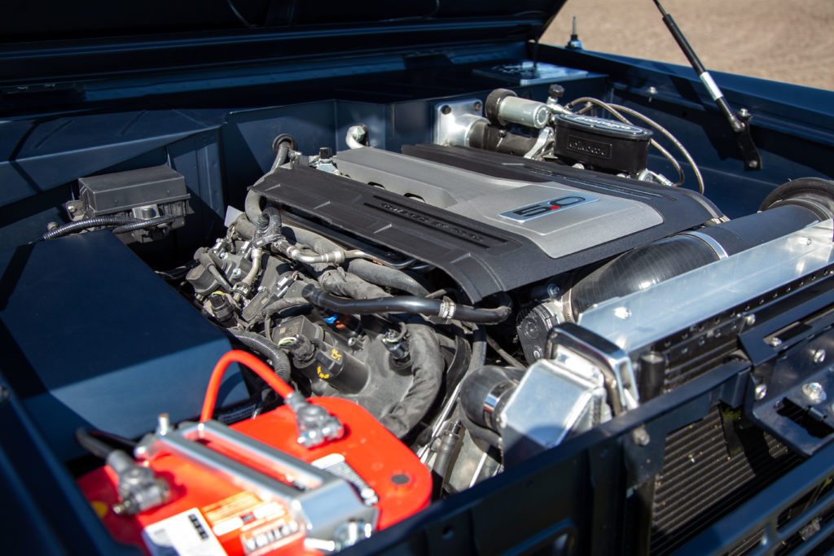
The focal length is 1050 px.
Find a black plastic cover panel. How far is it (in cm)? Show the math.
Pixel: (471, 236)
Endpoints: (256, 189), (714, 216)
Size in the image = sqrt((714 - 256)**2 + (216 - 189)**2) = 459 px
Real size ~ 52.8 cm
Distance = focal length * real size / size in the image = 1050 * 52.8 / 459 = 120.8 cm
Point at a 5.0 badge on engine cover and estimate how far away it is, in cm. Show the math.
Pixel: (546, 207)
Endpoints: (499, 215), (594, 197)
Size in the image = sqrt((594 - 499)**2 + (215 - 197)**2) = 97 px
Real size ~ 11.3 cm
Distance = focal length * real size / size in the image = 1050 * 11.3 / 97 = 122.3 cm
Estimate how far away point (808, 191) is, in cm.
136.1
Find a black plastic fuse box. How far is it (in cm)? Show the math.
Pixel: (134, 199)
Endpoints: (66, 205), (189, 197)
Size in the image = sqrt((189 - 66)**2 + (205 - 197)**2) = 123 px
Real size ~ 16.0 cm
Distance = focal length * real size / size in the image = 1050 * 16.0 / 123 = 136.6 cm
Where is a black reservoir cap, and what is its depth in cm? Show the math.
Pixel: (602, 142)
Endpoints: (556, 133), (648, 152)
Size in the image = sqrt((648 - 556)**2 + (152 - 133)**2) = 94 px
Real size ~ 13.4 cm
Distance = focal length * real size / size in the image = 1050 * 13.4 / 94 = 149.7 cm
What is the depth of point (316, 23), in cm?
165.0
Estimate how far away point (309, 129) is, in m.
1.621
